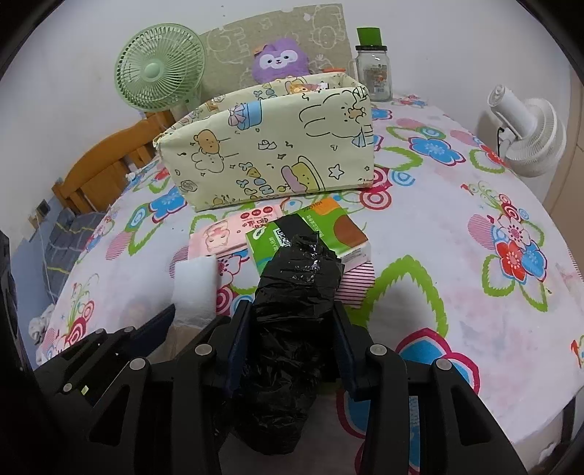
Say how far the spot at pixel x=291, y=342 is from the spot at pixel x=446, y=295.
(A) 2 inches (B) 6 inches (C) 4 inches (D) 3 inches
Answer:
(C) 4 inches
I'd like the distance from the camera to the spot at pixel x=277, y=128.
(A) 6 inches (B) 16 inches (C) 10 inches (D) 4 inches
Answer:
(A) 6 inches
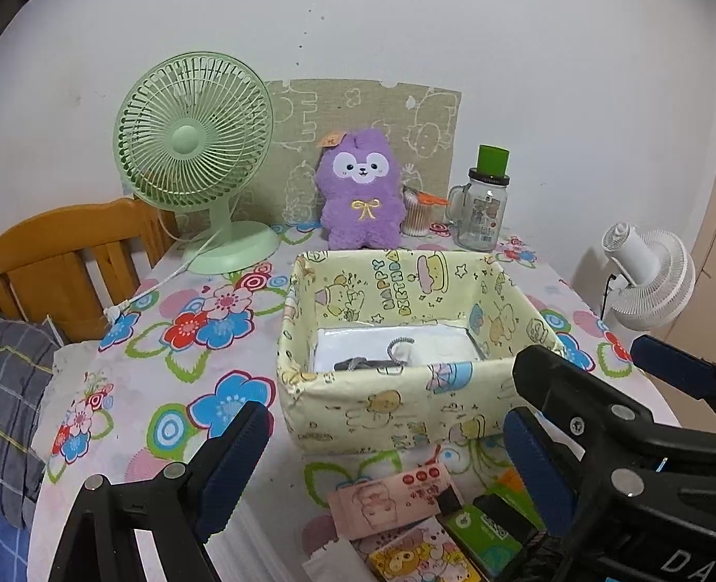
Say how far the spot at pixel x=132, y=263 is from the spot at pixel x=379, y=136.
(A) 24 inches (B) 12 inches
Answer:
(A) 24 inches
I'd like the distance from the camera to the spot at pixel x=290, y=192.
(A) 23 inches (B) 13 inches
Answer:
(A) 23 inches
